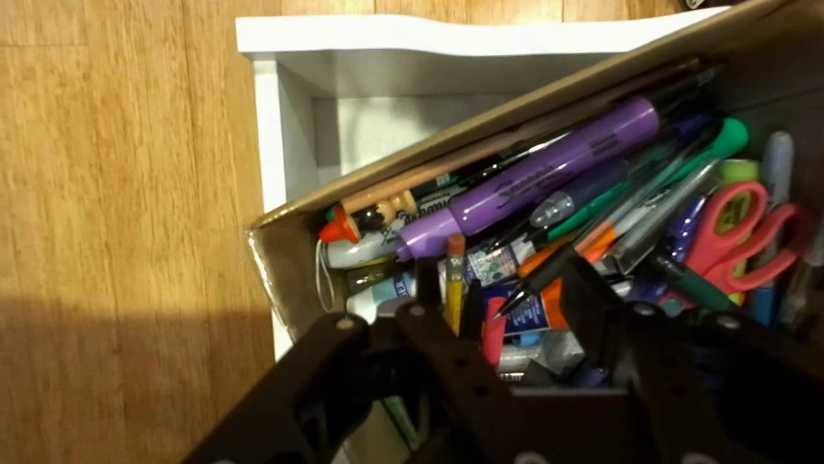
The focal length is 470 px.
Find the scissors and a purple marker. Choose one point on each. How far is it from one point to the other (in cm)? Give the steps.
Scissors: at (719, 252), depth ≈ 22.2 cm
Purple marker: at (625, 127), depth ≈ 19.3 cm
Gap across the image ≈ 7.7 cm
Depth gap = 22.2 - 19.3 = 2.9 cm
Total distance = √(gap across the image² + depth gap²) = √(7.7² + 2.9²) = 8.2 cm
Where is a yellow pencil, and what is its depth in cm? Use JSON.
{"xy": [456, 242], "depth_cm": 19.3}
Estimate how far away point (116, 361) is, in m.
0.729
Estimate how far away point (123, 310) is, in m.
0.718
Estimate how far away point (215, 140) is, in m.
0.696
